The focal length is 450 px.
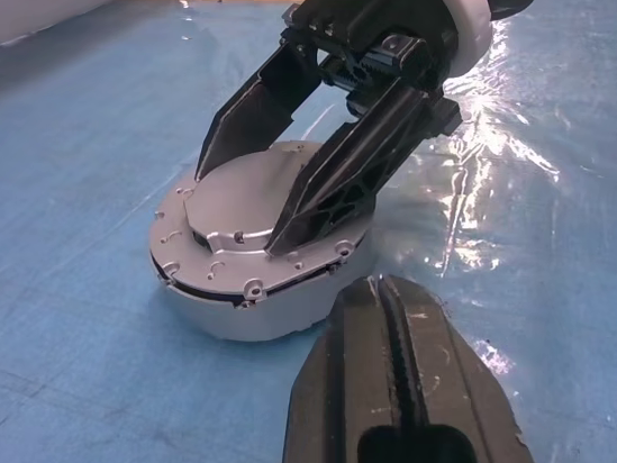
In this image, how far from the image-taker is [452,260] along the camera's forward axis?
0.198m

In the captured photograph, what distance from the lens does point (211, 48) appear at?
469 millimetres

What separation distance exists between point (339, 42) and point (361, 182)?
1.97 inches

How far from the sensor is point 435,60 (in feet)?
0.508

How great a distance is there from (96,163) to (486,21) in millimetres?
259

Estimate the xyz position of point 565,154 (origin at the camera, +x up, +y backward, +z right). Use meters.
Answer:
(0.045, -0.250, 0.149)

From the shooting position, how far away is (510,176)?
240 millimetres

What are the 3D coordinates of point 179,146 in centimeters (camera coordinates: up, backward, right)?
(5.9, -31.2, -8.9)

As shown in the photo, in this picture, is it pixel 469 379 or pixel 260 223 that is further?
pixel 260 223

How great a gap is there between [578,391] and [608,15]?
432 millimetres

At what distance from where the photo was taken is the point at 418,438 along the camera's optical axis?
0.060m

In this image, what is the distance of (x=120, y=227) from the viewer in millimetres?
248

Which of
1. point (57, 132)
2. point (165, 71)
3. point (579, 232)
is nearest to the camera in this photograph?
point (579, 232)

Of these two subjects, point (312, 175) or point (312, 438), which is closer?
point (312, 438)

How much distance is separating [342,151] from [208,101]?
25.1 centimetres

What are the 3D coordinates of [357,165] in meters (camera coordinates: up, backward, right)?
(0.021, -0.144, 0.016)

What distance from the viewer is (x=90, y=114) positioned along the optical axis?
37.4 centimetres

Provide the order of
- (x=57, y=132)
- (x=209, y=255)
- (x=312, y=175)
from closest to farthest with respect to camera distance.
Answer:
(x=312, y=175) < (x=209, y=255) < (x=57, y=132)

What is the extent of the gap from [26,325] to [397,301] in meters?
0.189

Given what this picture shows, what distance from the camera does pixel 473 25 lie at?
0.155 m

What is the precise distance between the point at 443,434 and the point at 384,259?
0.148 meters

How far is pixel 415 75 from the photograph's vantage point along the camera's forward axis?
14.8cm
